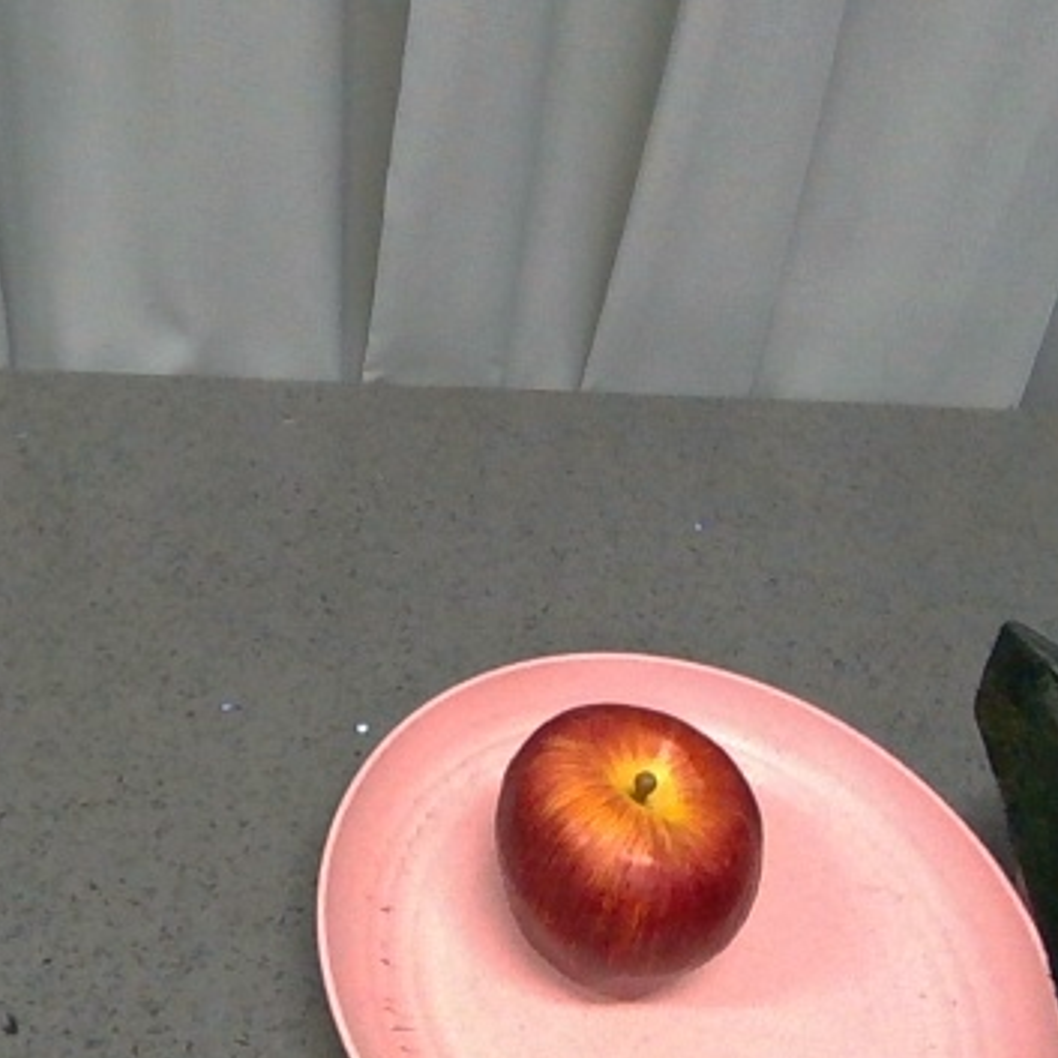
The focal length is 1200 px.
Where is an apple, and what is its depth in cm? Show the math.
Position in the image: (627, 828)
Endpoints: (559, 714), (692, 966)
Size in pixels = √((692 - 559)² + (966 - 714)²) = 285 px
Physical size ≈ 8.0 cm
Depth = focal length · physical size / size in pixels = 1200 · 8.0 / 285 = 33.7 cm
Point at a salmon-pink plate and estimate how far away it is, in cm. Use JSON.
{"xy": [882, 1008], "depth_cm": 37.0}
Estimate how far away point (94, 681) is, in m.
0.482
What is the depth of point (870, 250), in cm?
64.9
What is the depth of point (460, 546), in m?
0.568
